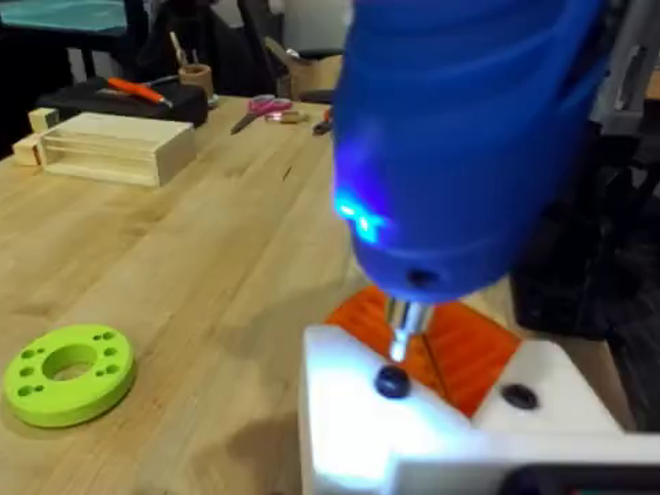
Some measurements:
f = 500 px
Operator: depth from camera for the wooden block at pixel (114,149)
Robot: The wooden block at pixel (114,149) sits about 0.664 metres away.
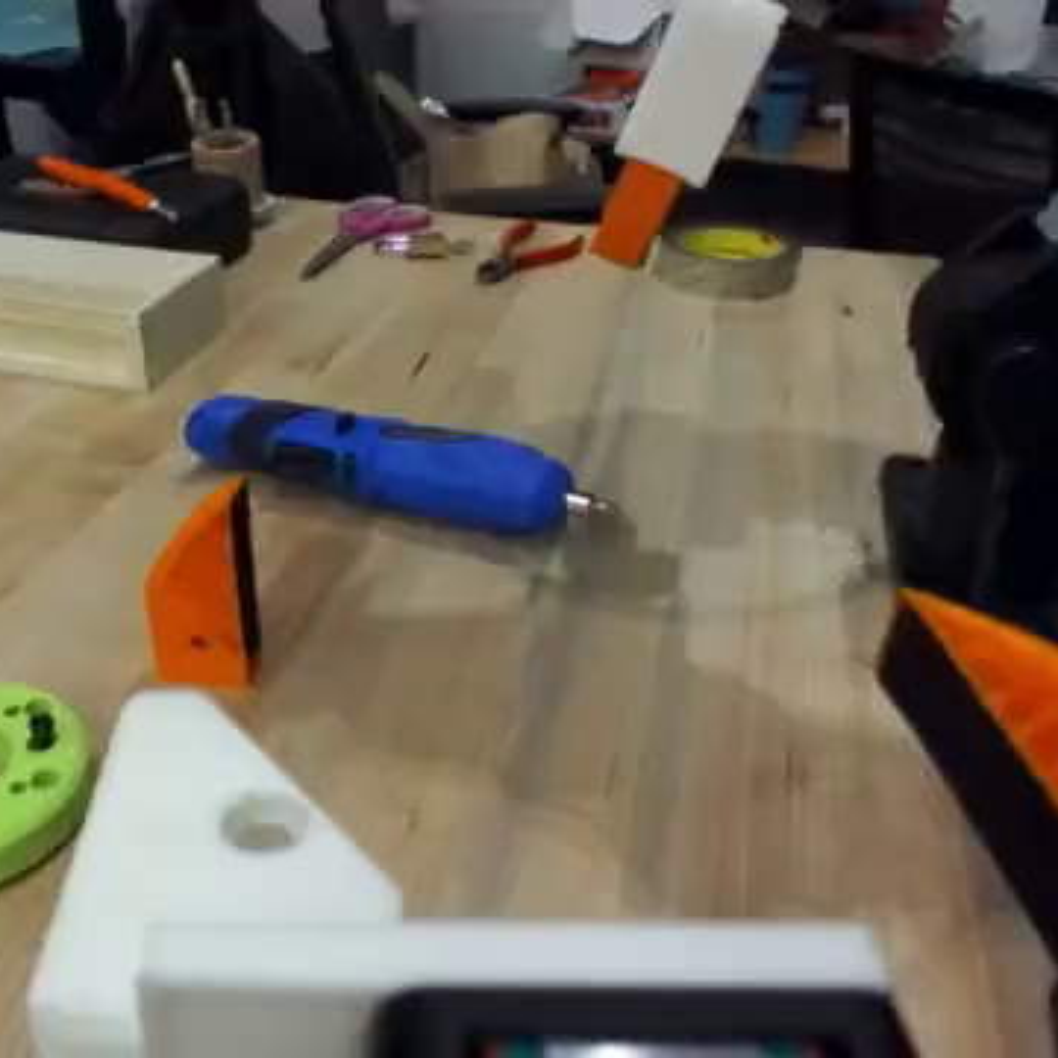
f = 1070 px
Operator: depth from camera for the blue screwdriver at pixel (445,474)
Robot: The blue screwdriver at pixel (445,474) sits about 0.505 metres away.
